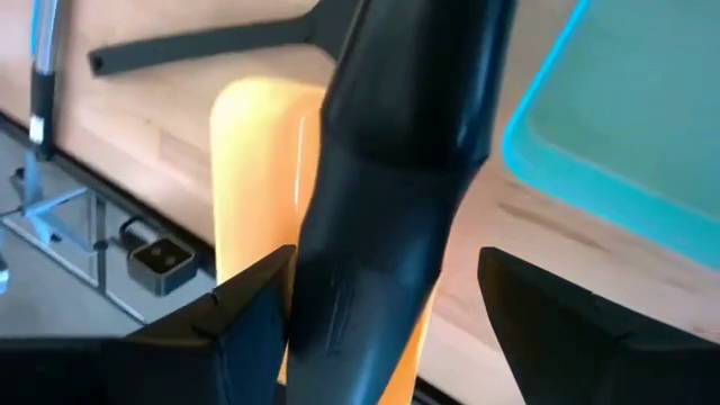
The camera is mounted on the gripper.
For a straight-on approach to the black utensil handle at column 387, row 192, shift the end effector 0.2 inches to the left and 1.2 inches up.
